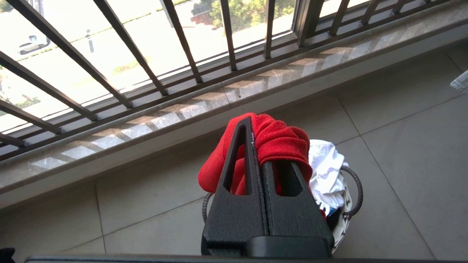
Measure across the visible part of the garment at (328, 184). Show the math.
Real size ≈ 20.9 cm
Endpoints: (328, 141), (328, 216)
Apparent size = 216 - 141 = 75 px
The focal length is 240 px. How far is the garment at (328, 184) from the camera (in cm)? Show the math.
Distance = focal length × real size / apparent size = 240 × 20.9 / 75 = 66.9 cm
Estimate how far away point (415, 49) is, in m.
1.020
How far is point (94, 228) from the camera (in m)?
1.044
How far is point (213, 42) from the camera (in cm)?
77.9
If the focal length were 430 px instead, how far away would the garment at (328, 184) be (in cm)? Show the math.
Distance = focal length × real size / apparent size = 430 × 20.9 / 75 = 119.8 cm
